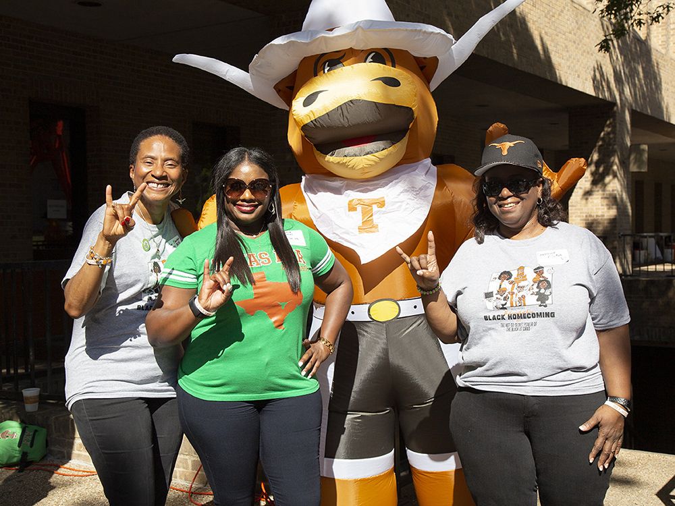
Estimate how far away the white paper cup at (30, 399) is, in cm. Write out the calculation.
Endpoints: (31, 387), (31, 412)
Real size ≈ 18.5 cm
Apparent size = 412 − 387 = 25 px
Focal length ≈ 660 px
Distance = focal length × real size / apparent size = 660 × 18.5 / 25 = 488.4 cm
